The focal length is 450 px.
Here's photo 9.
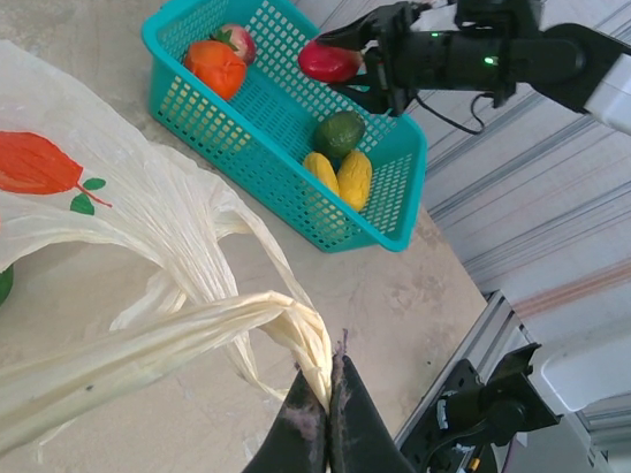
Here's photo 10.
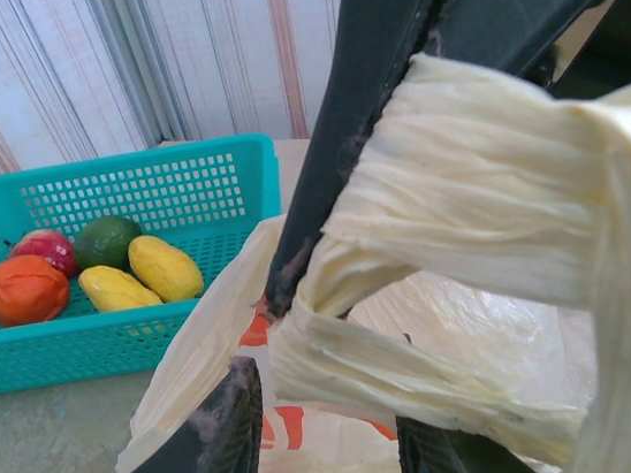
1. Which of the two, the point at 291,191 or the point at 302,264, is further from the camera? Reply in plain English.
I'd go with the point at 291,191.
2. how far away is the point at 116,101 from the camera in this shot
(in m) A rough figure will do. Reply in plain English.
Roughly 0.72 m from the viewpoint.
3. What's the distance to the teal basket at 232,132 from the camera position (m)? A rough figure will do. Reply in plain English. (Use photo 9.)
0.44 m or so.
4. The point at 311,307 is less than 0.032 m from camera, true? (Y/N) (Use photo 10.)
N
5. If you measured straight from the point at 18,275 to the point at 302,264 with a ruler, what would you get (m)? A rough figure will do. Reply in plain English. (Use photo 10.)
I'd say 0.46 m.
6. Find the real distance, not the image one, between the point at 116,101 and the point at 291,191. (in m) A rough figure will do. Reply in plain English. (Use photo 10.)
roughly 0.35 m
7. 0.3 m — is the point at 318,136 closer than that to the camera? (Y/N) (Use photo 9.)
N
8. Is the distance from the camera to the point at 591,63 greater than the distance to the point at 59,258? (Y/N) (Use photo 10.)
N
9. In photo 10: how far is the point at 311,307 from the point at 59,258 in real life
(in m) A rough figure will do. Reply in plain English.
Straight line: 0.50 m.
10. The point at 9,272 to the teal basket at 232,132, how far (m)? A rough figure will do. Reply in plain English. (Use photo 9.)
About 0.22 m, straight-line.
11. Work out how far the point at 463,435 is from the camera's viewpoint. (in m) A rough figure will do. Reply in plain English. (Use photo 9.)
It's about 0.51 m away.
